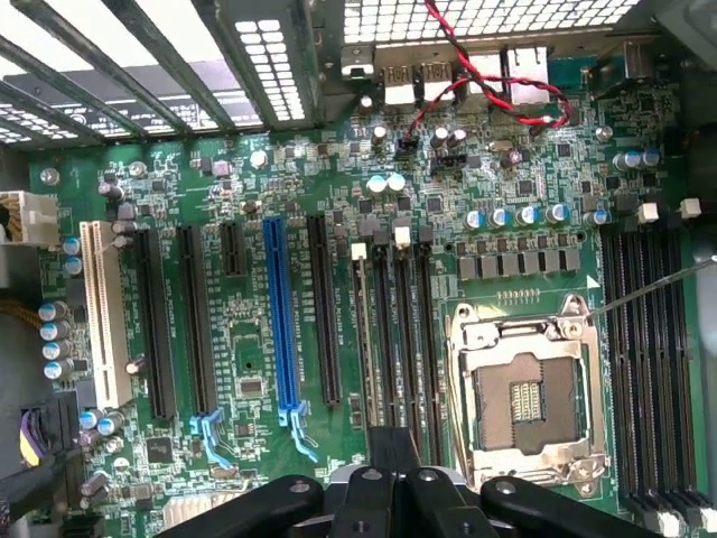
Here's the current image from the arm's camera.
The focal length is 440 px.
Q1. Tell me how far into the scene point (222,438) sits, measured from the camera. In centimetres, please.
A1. 22 centimetres

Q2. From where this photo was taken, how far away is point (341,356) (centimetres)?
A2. 22 centimetres

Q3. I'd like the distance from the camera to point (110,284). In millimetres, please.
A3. 204 millimetres

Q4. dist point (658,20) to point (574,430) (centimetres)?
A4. 19 centimetres

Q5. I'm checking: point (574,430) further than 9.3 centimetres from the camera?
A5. yes

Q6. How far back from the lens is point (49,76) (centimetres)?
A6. 14 centimetres

